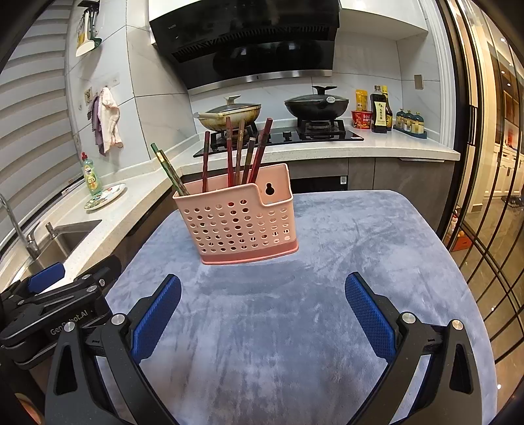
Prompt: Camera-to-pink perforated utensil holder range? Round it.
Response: approximately 32 cm

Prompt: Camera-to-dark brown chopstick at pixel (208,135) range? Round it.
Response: approximately 31 cm

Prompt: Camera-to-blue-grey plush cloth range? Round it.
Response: approximately 22 cm

